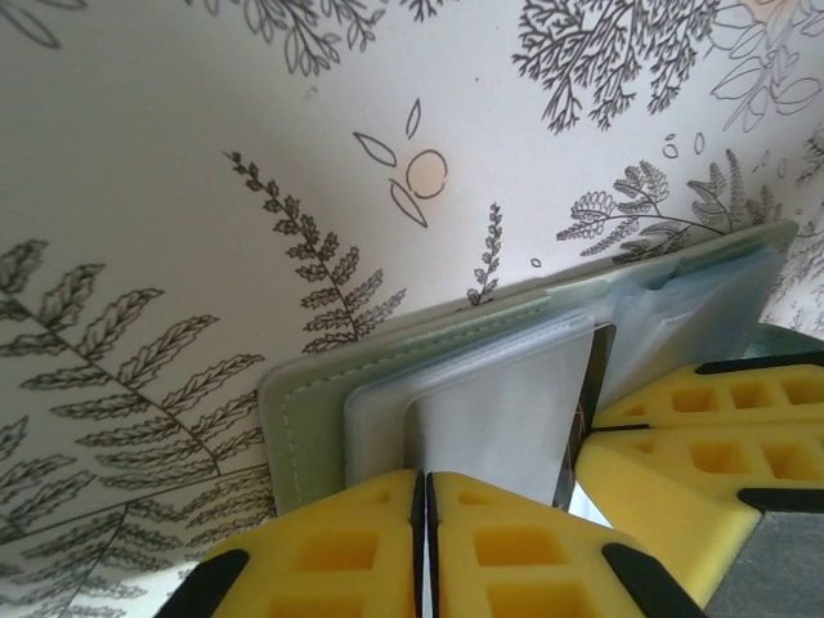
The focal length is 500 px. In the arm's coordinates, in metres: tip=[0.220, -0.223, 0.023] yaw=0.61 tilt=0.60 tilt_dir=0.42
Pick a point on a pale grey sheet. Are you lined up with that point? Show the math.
Pale grey sheet: at (496, 399)
Spot straight below the gripper: (409, 474)
Gap right in the image ≈ 0.021 m
Gap up in the image ≈ 0.009 m
Image right, in the arm's axes = (cos(yaw), sin(yaw)) = (cos(0.61), sin(0.61)) = (0.820, 0.573)
Image up, in the arm's axes = (-sin(yaw), cos(yaw)) = (-0.573, 0.820)
Move = gap right · image right + gap up · image up = 0.021 · (0.820, 0.573) + 0.009 · (-0.573, 0.820) = (0.012, 0.019) m
New position = tip + move = (0.220, -0.223) + (0.012, 0.019) = (0.232, -0.204) m
Length of the move = √(0.012² + 0.019²) = 0.022 m
Lined up (within 0.02 m)? 0.022 ≥ 0.02, so no
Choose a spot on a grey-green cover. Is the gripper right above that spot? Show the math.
Grey-green cover: at (303, 399)
Spot straight below the gripper: (409, 474)
Gap right in the image ≈ -0.017 m
Gap up in the image ≈ 0.025 m
Image right, in the arm's axes = (cos(yaw), sin(yaw)) = (cos(0.61), sin(0.61)) = (0.820, 0.573)
Image up, in the arm's axes = (-sin(yaw), cos(yaw)) = (-0.573, 0.820)
Move = gap right · image right + gap up · image up = -0.017 · (0.820, 0.573) + 0.025 · (-0.573, 0.820) = (-0.028, 0.011) m
New position = tip + move = (0.220, -0.223) + (-0.028, 0.011) = (0.192, -0.212) m
Length of the move = √((-0.028)² + 0.011²) = 0.030 m
Lined up (within 0.02 m)? 0.030 ≥ 0.02, so no
